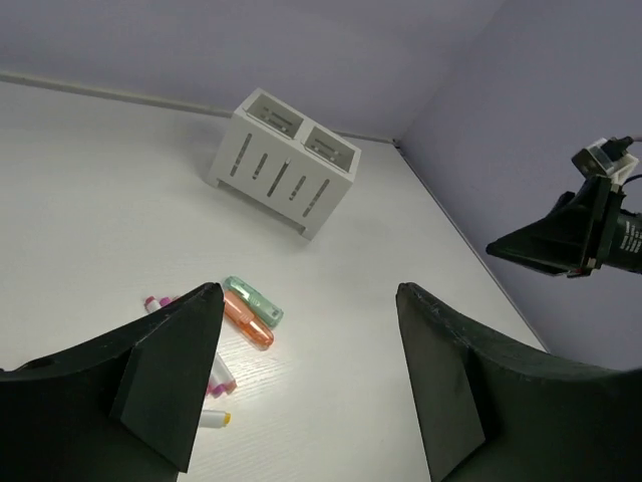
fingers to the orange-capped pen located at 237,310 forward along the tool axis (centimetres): 15.4
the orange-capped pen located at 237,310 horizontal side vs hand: left
